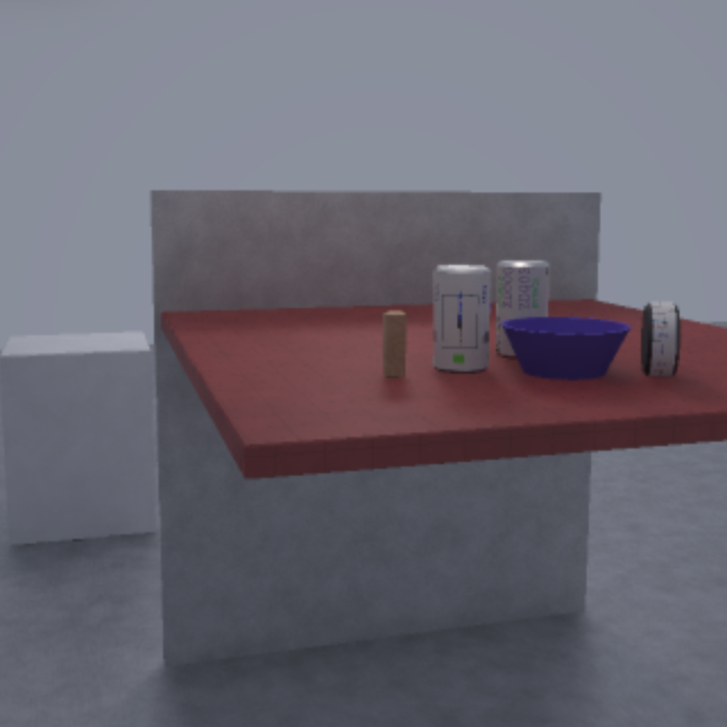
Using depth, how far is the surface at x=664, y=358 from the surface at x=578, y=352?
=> 9.8 cm.
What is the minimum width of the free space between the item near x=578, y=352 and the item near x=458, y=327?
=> 1.4 cm.
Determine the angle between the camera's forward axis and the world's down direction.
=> 80 degrees.
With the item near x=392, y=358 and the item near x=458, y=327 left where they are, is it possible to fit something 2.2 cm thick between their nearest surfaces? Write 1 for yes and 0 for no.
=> 1
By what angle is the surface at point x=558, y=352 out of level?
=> 64 degrees.
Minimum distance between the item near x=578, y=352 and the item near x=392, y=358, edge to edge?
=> 11.6 cm.
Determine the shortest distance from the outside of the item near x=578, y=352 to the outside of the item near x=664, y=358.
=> 1.5 cm.
